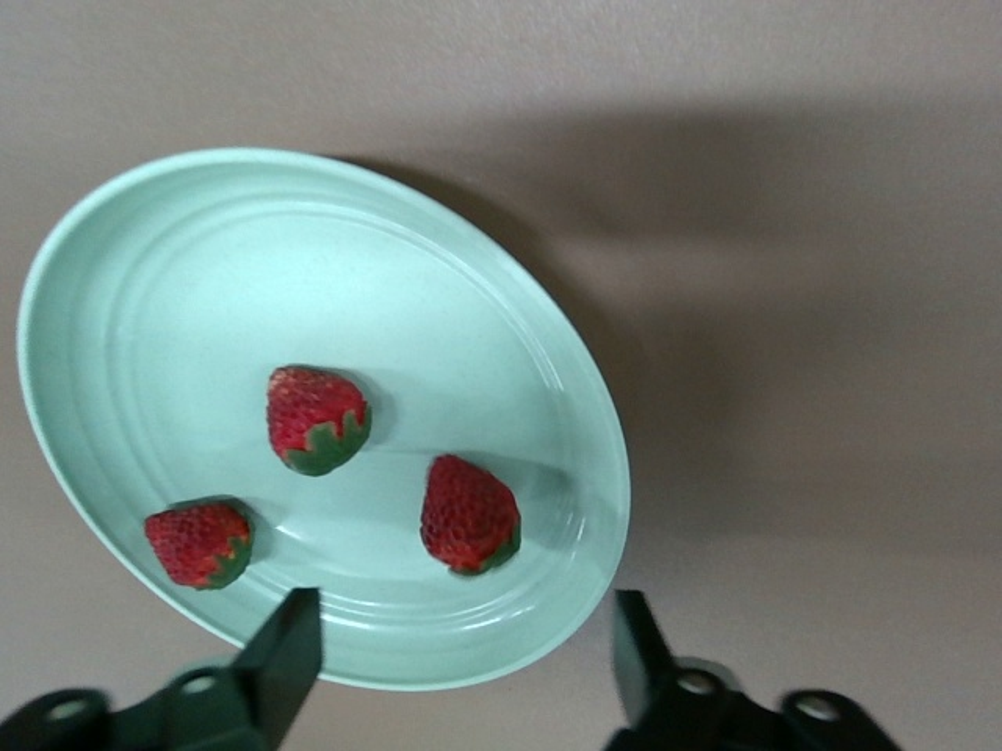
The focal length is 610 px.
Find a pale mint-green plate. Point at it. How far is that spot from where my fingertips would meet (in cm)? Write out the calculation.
Where the fingertips would meet: pixel (467, 611), depth ≈ 16.4 cm
Pale mint-green plate: pixel (235, 252), depth ≈ 18.2 cm
Ahead = object depth - fingertip depth = 18.2 - 16.4 = 1.8 cm
Right of the fingertips ≈ -7.1 cm
Down from the fingertips ≈ -10.1 cm
Straight-line distance = sqrt(ahead^2 + right^2 + down^2) = sqrt(1.8^2 + (-7.1)^2 + (-10.1)^2) = 12.5 cm
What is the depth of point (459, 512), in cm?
18.3
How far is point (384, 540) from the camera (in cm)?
22.7
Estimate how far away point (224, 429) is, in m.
0.217
